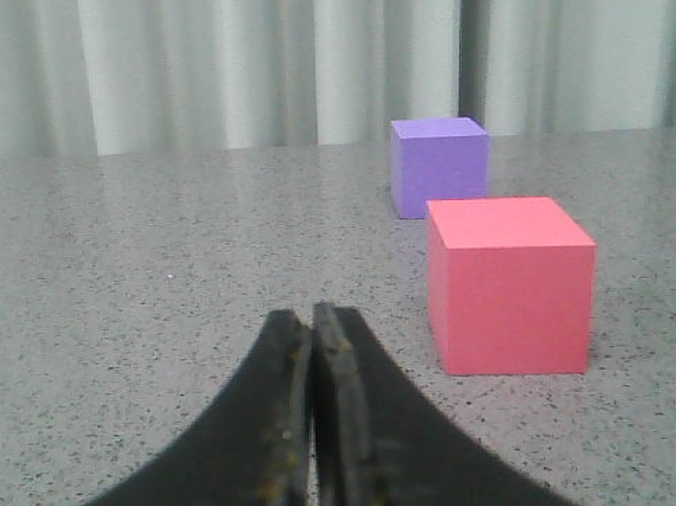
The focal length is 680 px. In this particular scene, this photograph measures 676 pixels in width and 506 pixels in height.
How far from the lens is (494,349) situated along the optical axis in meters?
0.301

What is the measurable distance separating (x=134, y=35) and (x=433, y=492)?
686 millimetres

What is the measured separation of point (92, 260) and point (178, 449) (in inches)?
15.26

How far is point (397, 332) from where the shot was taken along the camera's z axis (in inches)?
13.39

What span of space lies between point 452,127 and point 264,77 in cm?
27.3

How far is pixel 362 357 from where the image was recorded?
0.100 m

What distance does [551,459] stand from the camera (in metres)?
0.256

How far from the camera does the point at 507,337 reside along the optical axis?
29.8 cm

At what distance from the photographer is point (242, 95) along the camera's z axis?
683mm

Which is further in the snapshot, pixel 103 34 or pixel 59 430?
pixel 103 34

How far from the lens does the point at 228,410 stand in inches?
3.36

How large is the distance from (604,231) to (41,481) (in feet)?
1.186

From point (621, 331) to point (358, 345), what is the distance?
0.882ft

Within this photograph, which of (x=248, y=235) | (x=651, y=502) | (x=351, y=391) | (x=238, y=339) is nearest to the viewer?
(x=351, y=391)

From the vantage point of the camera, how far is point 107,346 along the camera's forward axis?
337mm

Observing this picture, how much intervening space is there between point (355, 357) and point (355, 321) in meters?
0.015

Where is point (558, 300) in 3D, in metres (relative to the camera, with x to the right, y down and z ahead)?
(0.091, 0.020, 0.291)

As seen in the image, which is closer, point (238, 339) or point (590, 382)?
point (590, 382)

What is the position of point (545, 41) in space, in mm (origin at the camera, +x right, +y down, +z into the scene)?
(217, -222, 710)

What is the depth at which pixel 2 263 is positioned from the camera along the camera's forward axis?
43.9 cm

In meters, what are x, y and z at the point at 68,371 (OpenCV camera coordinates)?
(-0.124, 0.055, 0.317)

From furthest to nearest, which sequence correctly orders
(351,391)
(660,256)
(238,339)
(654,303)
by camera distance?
(660,256), (654,303), (238,339), (351,391)

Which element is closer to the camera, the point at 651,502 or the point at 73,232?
the point at 651,502
